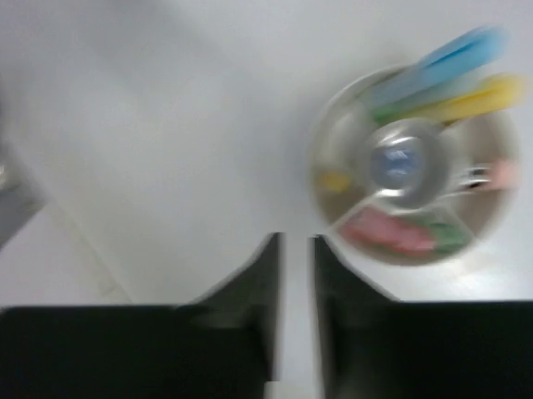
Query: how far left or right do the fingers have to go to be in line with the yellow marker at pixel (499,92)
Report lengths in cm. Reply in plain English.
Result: Centering the tool tip on the yellow marker at pixel (499,92) calls for a sideways translation of 12.5 cm to the right.
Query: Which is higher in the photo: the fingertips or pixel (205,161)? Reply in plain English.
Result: Pixel (205,161) is higher in the photo.
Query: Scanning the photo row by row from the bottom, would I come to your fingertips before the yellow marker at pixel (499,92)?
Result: Yes.
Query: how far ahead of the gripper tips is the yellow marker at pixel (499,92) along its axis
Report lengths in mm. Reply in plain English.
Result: For the fingertips to be even with the yellow marker at pixel (499,92), the arm must advance 110 mm.
